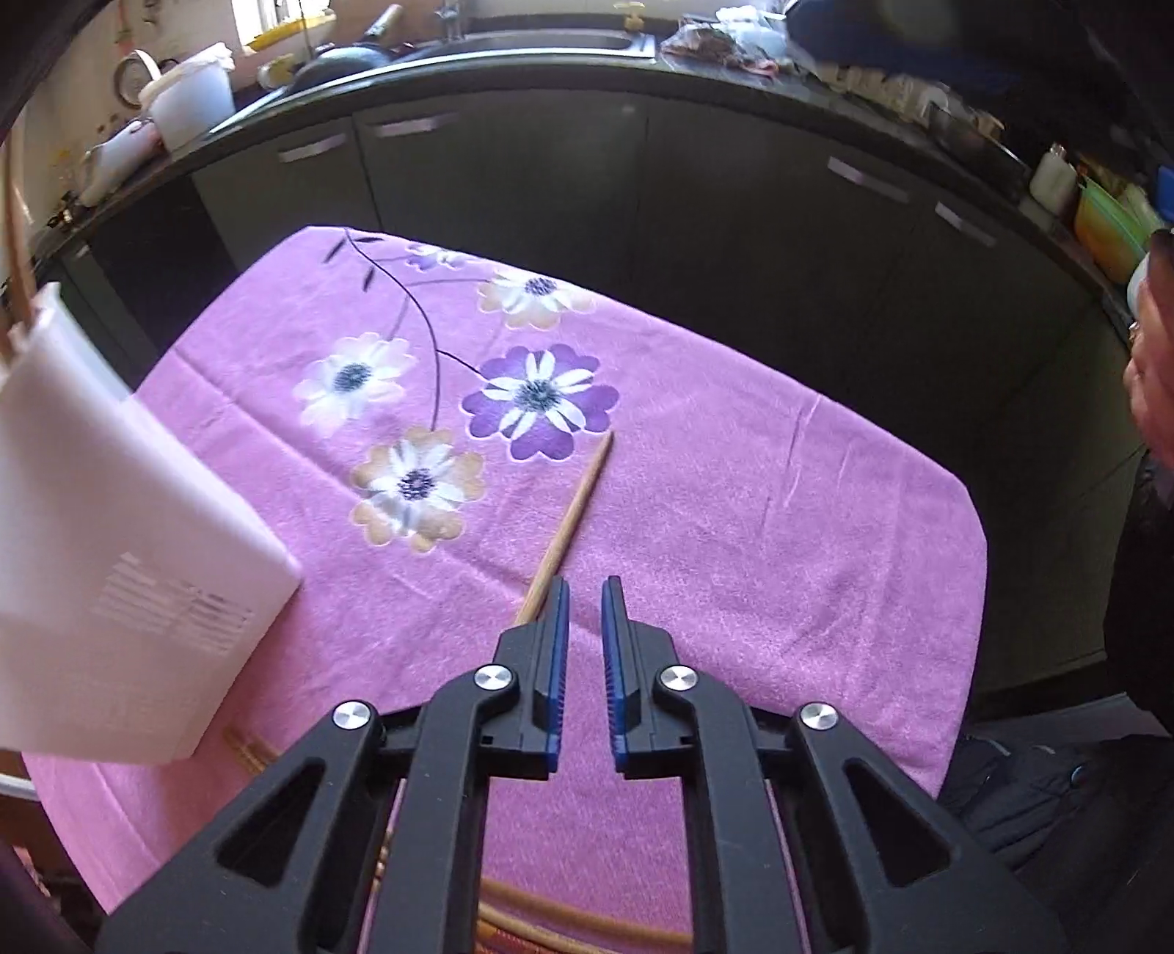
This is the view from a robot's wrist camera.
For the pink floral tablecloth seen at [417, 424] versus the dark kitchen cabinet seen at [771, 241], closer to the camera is the pink floral tablecloth.
